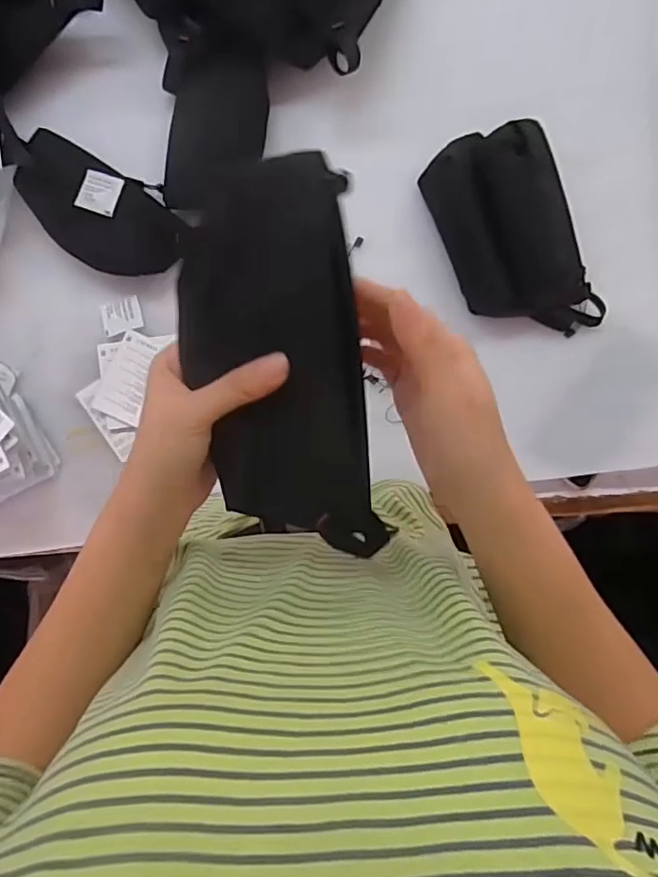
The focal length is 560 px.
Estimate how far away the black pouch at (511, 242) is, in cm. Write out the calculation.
Endpoints: (497, 127), (567, 337)
True size ≈ 22.6 cm
Size in pixels = √((567 − 497)² + (337 − 127)²) = 221 px
Depth = focal length × true size ÷ size in pixels = 560 × 22.6 ÷ 221 = 57.3 cm
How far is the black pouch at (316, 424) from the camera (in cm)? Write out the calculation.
Endpoints: (300, 151), (349, 554)
True size ≈ 21.7 cm
Size in pixels = √((349 − 300)² + (554 − 151)²) = 406 px
Depth = focal length × true size ÷ size in pixels = 560 × 21.7 ÷ 406 = 29.9 cm
